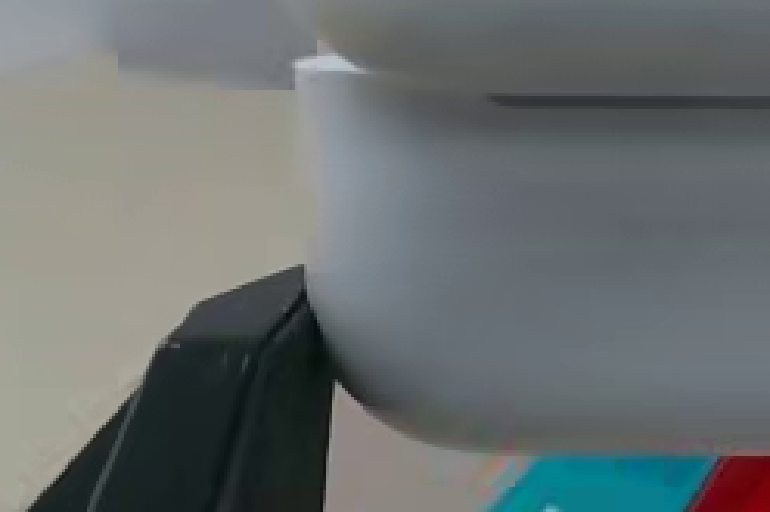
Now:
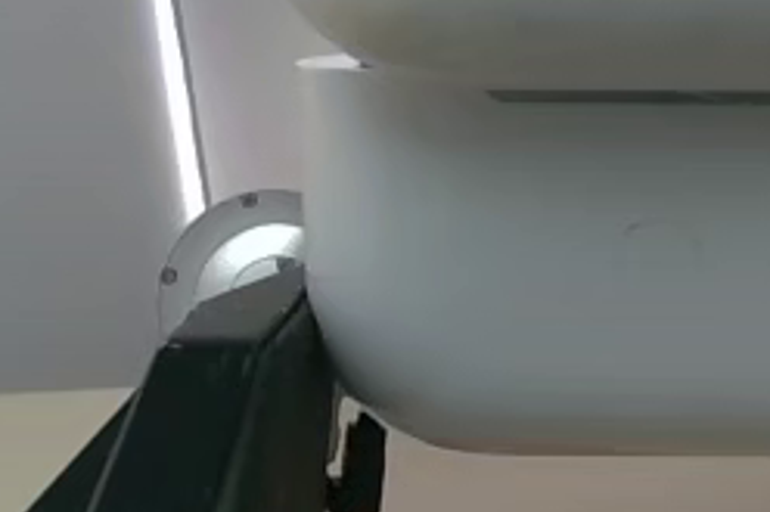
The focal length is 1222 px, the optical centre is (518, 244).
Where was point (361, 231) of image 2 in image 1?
moved
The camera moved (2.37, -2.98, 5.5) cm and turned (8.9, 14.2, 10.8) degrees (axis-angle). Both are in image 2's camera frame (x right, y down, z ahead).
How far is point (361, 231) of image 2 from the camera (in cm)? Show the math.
Match in image 1: it moved, so can't triangulate
Depth by eye ≈ 8.7 cm
